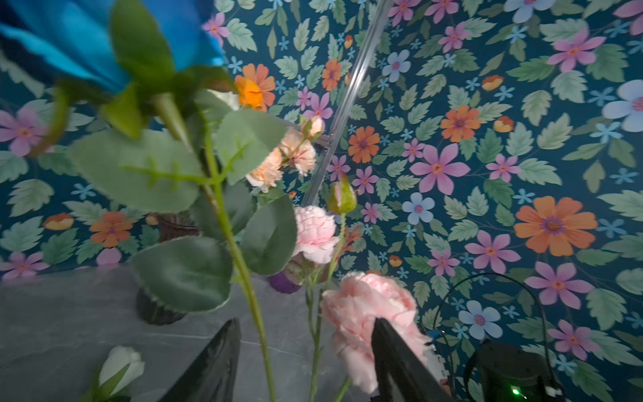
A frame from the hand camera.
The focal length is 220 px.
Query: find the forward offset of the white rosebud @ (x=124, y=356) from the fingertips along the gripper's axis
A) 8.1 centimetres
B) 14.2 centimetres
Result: B) 14.2 centimetres
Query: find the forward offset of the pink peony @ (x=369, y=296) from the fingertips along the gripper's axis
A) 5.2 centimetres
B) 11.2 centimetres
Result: A) 5.2 centimetres
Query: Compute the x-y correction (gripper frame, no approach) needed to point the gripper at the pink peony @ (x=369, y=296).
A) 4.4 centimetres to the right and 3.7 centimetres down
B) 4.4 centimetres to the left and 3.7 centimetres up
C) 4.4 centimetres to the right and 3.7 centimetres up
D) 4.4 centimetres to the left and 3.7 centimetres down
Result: A) 4.4 centimetres to the right and 3.7 centimetres down
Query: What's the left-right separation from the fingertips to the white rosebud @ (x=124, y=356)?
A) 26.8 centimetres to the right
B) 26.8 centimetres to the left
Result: B) 26.8 centimetres to the left
